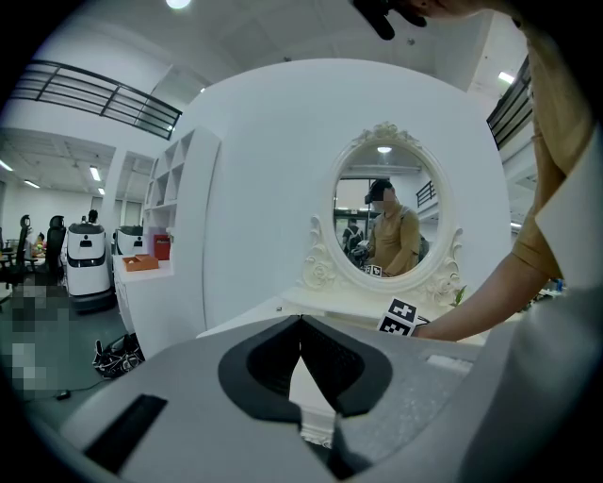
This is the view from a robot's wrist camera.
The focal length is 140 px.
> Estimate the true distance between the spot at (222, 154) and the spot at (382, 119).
Looks like 114 centimeters.
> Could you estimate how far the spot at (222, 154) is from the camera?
The camera is 97 centimeters from the spot at (222, 154).
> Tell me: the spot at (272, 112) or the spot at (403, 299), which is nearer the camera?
Should be the spot at (403, 299).
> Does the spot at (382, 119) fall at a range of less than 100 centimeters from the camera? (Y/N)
Y.
